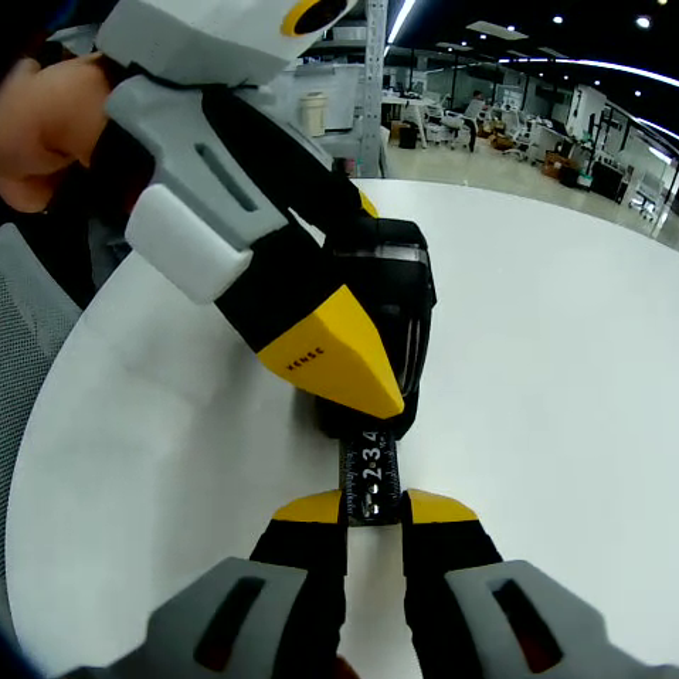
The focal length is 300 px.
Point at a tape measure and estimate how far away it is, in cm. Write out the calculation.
Location: (369, 467)
Edge pixels: (340, 478), (399, 478)
Apparent span = 399 - 340 = 59 px
Physical span: about 2.3 cm
Depth = focal length * physical span / apparent span = 300 * 2.3 / 59 = 11.7 cm
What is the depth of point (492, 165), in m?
3.21
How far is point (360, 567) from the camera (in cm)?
10.5
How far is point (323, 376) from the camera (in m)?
0.09
